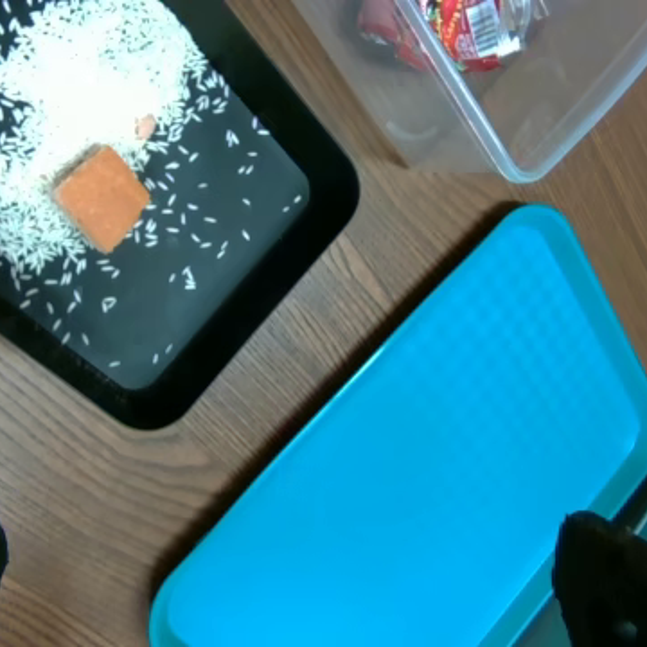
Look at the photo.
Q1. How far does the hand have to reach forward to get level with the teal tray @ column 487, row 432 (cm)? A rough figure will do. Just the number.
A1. 30

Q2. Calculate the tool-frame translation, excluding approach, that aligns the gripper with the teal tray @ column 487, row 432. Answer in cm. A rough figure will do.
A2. right 16, then down 20

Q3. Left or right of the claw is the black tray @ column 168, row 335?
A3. left

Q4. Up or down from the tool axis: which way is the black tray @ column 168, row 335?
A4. down

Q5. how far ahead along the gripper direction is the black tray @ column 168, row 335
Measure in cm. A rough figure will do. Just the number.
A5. 23

